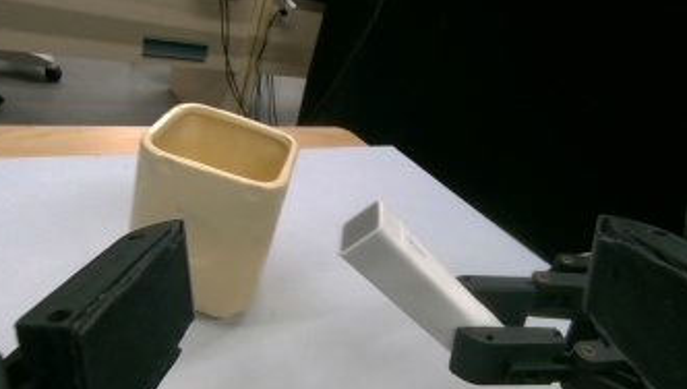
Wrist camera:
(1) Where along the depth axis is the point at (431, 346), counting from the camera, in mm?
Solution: 337 millimetres
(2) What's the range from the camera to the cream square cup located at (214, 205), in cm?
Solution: 24.2 centimetres
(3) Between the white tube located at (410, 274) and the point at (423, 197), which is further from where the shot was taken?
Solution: The point at (423, 197)
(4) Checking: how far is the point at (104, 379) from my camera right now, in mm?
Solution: 62 millimetres
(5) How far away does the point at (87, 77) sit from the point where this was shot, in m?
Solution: 1.974 metres
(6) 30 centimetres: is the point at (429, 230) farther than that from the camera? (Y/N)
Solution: Y
